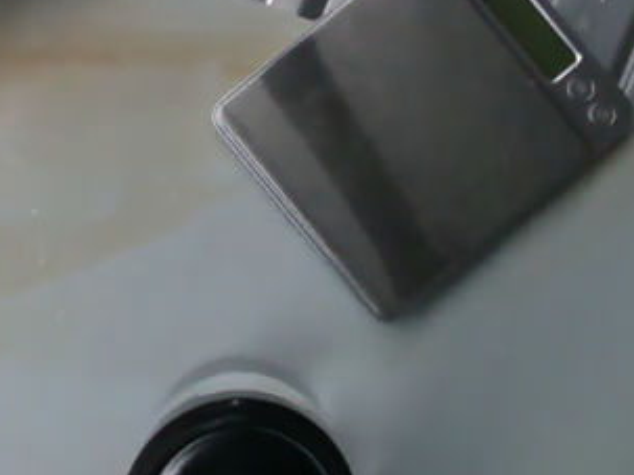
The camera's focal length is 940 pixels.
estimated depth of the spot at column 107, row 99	355 millimeters.
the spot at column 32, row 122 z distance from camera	352 millimeters.
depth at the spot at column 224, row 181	358 millimeters.
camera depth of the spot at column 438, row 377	364 millimeters.
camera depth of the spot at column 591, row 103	360 millimeters.
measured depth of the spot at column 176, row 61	358 millimeters.
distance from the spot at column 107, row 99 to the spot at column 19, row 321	90 millimeters.
